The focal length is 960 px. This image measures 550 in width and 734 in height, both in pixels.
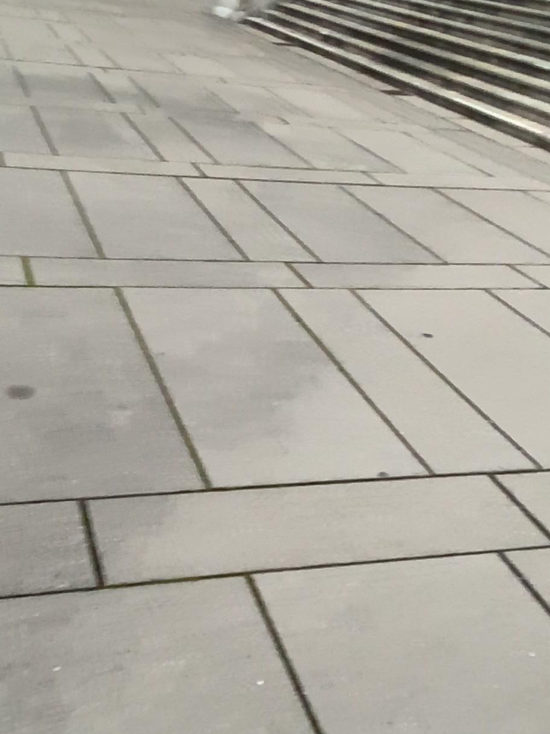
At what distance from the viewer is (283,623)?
2.30 meters

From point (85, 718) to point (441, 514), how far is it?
1292mm

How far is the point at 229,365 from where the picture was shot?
360 cm

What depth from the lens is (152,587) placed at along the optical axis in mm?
2359

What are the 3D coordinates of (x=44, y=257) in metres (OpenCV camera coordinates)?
(-1.07, -0.51, 4.42)

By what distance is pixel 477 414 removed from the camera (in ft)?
11.5

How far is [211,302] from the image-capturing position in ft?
13.7

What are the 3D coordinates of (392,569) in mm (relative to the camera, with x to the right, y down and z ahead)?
(312, 539, 2569)

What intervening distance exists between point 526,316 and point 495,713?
2711mm

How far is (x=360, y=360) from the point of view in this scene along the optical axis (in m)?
3.81

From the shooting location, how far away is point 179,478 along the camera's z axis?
284cm

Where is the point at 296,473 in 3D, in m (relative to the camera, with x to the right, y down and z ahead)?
(0.07, 0.33, 2.95)

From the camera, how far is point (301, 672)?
215 cm

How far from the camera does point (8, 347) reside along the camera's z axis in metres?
3.51

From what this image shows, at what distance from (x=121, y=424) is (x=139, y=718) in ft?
4.14
